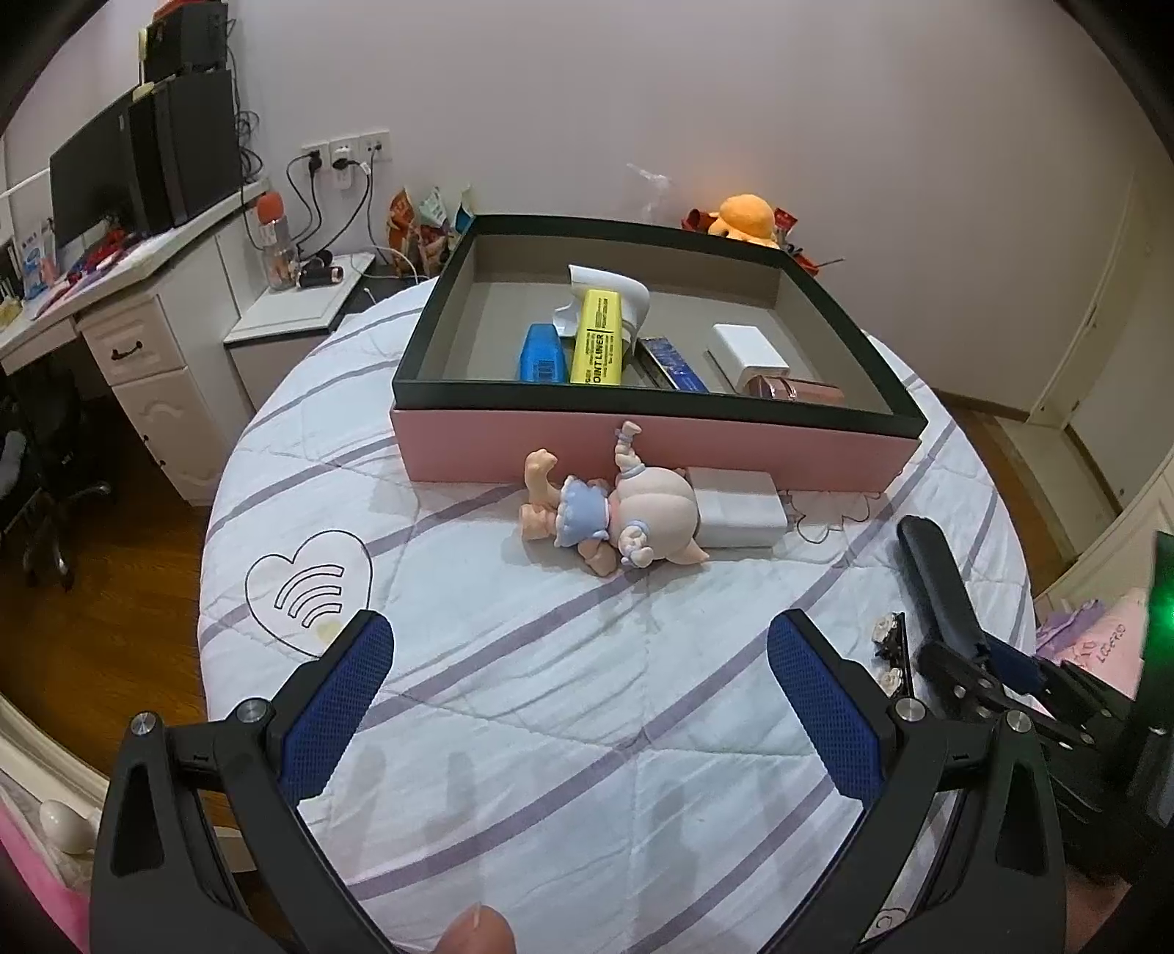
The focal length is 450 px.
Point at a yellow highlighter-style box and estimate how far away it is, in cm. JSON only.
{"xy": [596, 362], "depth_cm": 23.2}
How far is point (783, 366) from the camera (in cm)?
27.0
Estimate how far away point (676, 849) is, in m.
0.118
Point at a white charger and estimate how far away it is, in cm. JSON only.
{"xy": [739, 349], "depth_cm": 27.3}
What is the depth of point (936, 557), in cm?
19.4
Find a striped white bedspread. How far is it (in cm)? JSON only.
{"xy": [577, 753], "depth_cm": 14.2}
